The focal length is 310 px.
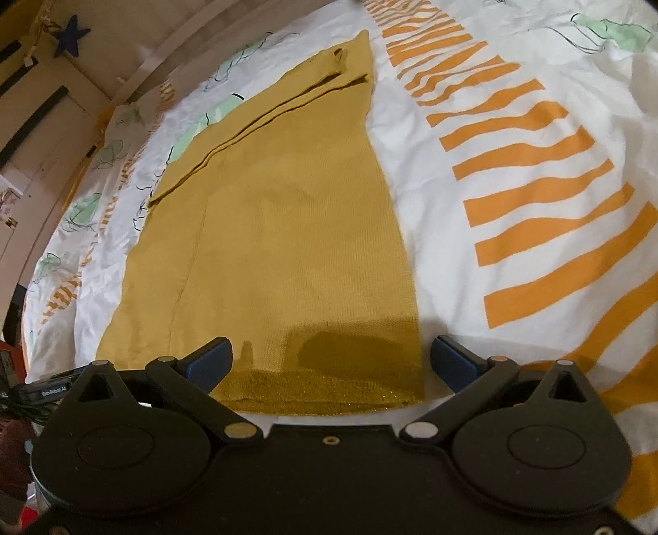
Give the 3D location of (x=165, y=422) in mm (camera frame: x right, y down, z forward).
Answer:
(-36, 33, 54)

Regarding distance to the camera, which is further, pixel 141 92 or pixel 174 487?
pixel 141 92

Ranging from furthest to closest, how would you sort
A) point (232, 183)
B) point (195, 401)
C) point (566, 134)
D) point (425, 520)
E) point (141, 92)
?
point (141, 92)
point (232, 183)
point (566, 134)
point (195, 401)
point (425, 520)

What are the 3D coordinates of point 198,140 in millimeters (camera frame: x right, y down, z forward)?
(-233, -226, 464)

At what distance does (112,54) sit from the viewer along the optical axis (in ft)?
2.78

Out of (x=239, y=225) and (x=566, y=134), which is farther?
(x=239, y=225)

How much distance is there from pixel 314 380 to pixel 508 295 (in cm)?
9.6

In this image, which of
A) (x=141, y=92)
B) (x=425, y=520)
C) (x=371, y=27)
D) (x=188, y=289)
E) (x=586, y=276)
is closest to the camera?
(x=425, y=520)

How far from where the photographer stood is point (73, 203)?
2.380 feet

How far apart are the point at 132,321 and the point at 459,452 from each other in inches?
13.00

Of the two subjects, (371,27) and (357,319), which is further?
(371,27)

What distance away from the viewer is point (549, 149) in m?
0.13

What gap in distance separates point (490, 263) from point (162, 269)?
293mm

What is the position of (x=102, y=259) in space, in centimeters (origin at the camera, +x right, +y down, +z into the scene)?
(-44.7, -2.2, 47.2)

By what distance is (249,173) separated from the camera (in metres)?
0.27

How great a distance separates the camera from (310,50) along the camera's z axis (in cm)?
40.6

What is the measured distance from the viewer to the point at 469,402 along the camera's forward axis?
65mm

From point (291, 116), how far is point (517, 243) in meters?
0.26

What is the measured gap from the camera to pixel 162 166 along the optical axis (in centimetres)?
53.2

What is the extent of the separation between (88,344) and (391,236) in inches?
18.22

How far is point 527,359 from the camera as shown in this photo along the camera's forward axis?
96 millimetres

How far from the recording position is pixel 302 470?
4.6cm
